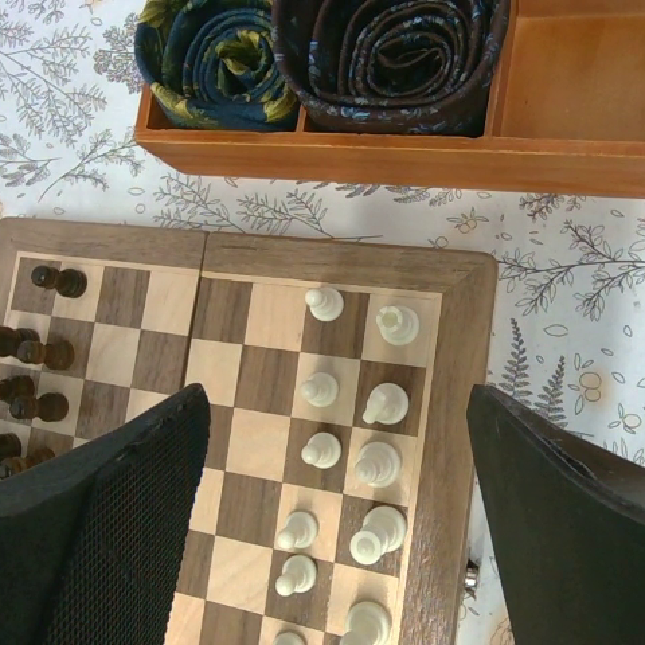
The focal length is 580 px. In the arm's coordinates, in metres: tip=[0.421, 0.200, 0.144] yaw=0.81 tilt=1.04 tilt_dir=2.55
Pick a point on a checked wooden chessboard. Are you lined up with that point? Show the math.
Checked wooden chessboard: pixel (188, 315)
Going straight down, the gripper lands at: (415, 405)
Offset right in the image: about -0.113 m
Offset up in the image: about 0.047 m
Image right, in the arm's axes = (cos(yaw), sin(yaw)) = (cos(0.81), sin(0.81)) = (0.689, 0.724)
Image up, in the arm's axes = (-sin(yaw), cos(yaw)) = (-0.724, 0.689)
Move = offset right * image right + offset up * image up = -0.113 * (0.689, 0.724) + 0.047 * (-0.724, 0.689) = (-0.112, -0.049) m
Goal = tip + move = (0.421, 0.200) + (-0.112, -0.049) = (0.309, 0.151) m
Distance to move = sqrt((-0.112)^2 + (-0.049)^2) = 0.122 m
Lined up (within 0.02 m)? 0.122 >= 0.02, so no
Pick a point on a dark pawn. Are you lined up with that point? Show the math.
Dark pawn: pixel (66, 281)
Going straight down, the gripper lands at: (415, 405)
Offset right in the image: about -0.184 m
Offset up in the image: about 0.067 m
Image right, in the arm's axes = (cos(yaw), sin(yaw)) = (cos(0.81), sin(0.81)) = (0.689, 0.724)
Image up, in the arm's axes = (-sin(yaw), cos(yaw)) = (-0.724, 0.689)
Move = offset right * image right + offset up * image up = -0.184 * (0.689, 0.724) + 0.067 * (-0.724, 0.689) = (-0.175, -0.087) m
Goal = tip + move = (0.421, 0.200) + (-0.175, -0.087) = (0.246, 0.113) m
Distance to move = sqrt((-0.175)^2 + (-0.087)^2) = 0.195 m
Lined up (within 0.02 m)? 0.195 >= 0.02, so no
